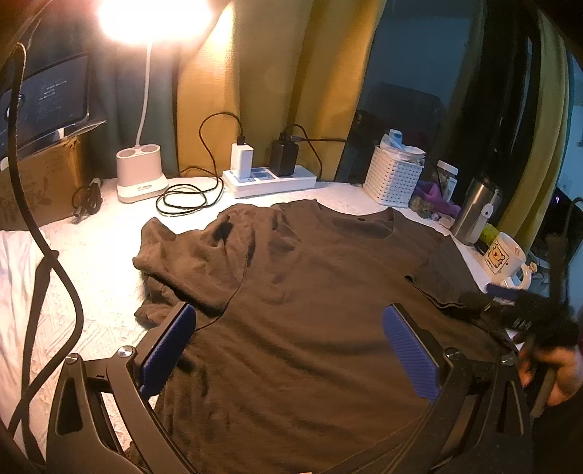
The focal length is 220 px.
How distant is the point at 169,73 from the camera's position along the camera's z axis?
25.6 cm

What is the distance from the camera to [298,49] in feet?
1.002

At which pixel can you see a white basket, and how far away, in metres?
(395, 177), 0.433 metres

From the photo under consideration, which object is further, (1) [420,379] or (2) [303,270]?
(2) [303,270]

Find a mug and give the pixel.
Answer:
(505, 259)

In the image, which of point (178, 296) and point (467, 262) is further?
point (467, 262)

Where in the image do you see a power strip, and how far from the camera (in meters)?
(270,179), 0.413 meters

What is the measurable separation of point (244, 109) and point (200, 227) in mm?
230

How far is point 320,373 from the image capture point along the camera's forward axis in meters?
0.177

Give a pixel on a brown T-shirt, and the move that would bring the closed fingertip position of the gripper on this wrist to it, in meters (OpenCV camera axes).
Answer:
(310,284), offset (0.024, 0.016, 0.129)

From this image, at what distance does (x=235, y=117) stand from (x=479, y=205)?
52.3 centimetres

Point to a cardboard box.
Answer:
(44,182)

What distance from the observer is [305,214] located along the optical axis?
1.209ft

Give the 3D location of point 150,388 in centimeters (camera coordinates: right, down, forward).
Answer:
(-5.0, 5.3, 5.6)

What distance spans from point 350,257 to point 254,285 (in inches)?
5.66

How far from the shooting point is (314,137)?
435 mm

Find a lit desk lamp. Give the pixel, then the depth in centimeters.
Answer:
[140, 171], 33.3 centimeters

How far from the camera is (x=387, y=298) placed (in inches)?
10.26

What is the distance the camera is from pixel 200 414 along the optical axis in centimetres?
12.6

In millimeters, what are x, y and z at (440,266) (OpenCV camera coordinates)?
(259, 43, 321)

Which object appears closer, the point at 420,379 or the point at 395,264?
the point at 420,379

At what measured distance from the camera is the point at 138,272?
8.69 inches

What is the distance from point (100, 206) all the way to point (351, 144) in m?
0.526
